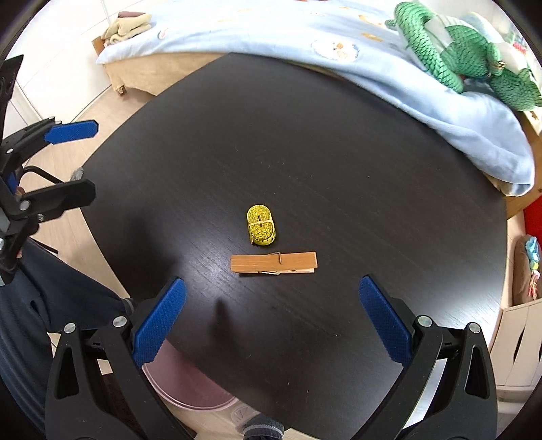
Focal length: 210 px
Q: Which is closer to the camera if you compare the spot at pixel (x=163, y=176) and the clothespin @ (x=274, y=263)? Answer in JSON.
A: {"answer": "clothespin @ (x=274, y=263)"}
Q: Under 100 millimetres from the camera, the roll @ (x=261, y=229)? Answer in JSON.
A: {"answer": false}
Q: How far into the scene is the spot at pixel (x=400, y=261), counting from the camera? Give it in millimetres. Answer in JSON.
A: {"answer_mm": 151}
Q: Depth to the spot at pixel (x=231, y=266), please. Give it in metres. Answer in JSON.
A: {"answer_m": 0.142}
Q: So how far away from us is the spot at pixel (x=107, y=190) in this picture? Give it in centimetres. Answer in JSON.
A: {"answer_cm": 19.1}
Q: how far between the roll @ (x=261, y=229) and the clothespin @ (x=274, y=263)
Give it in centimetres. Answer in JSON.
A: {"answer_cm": 2.7}
